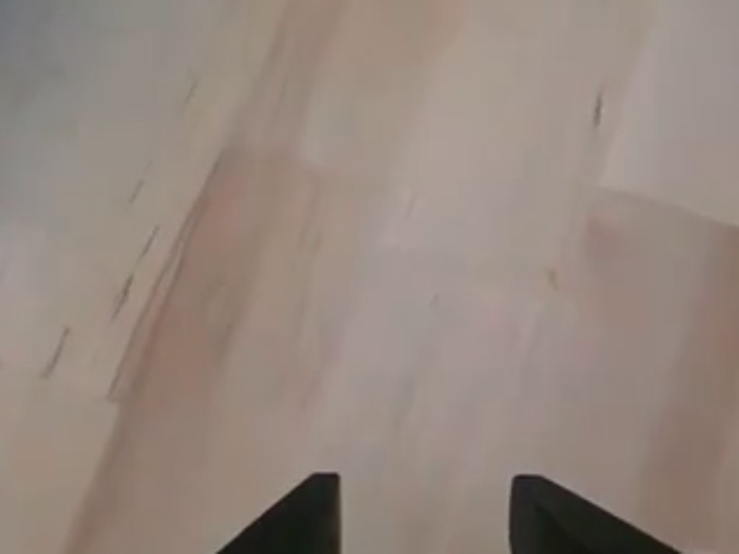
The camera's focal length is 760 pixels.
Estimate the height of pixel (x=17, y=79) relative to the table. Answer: Its height is 0.0 inches.
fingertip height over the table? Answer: The tips are 2.8 inches up.
